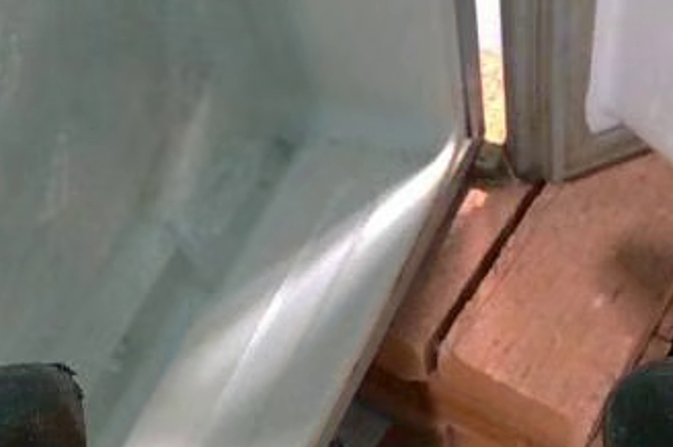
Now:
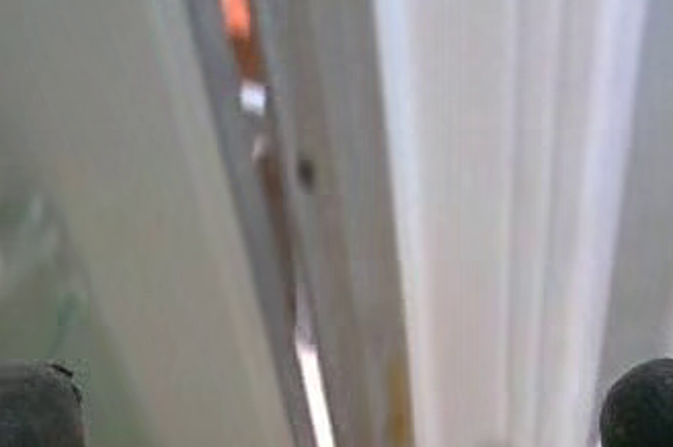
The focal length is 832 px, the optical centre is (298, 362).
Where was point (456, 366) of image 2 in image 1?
out of view
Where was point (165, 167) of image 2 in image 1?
out of view
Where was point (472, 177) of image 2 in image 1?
out of view
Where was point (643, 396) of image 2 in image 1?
on the gripper
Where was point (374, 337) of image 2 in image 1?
out of view
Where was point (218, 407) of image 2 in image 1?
out of view
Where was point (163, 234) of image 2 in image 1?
out of view
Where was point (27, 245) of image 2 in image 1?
out of view
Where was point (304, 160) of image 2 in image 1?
out of view
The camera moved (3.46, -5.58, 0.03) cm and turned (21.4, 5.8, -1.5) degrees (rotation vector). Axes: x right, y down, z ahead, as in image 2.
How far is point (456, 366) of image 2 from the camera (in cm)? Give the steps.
Match in image 1: out of view, so can't triangulate
Depth by eye: about 31.8 cm
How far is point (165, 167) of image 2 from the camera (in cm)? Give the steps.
Match in image 1: out of view, so can't triangulate
Depth by eye: about 29.9 cm
